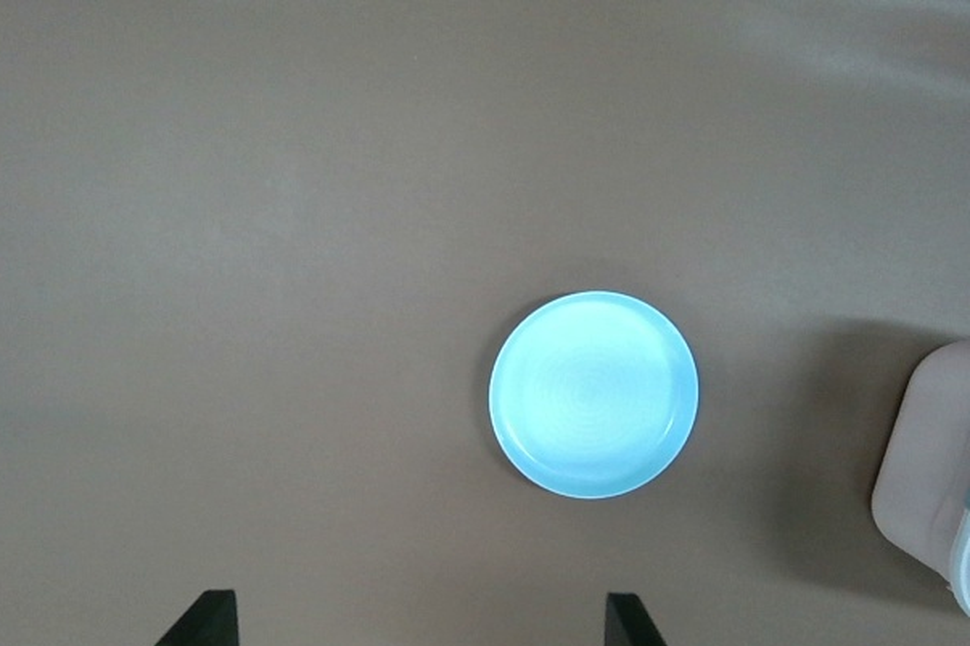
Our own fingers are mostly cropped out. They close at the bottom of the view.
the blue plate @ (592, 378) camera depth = 0.560 m
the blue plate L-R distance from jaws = right 0.128 m
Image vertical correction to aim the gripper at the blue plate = up
